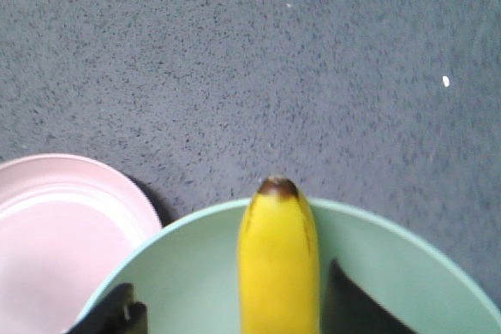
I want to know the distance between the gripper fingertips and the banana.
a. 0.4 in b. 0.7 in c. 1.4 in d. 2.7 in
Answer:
d
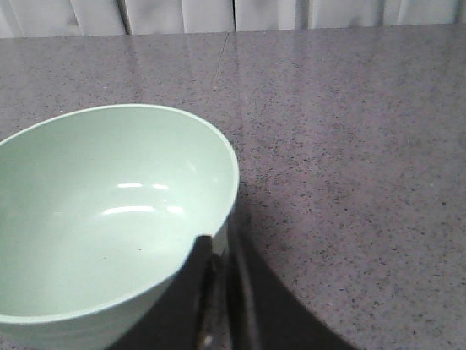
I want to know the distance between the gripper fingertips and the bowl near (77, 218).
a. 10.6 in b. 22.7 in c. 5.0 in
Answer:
a
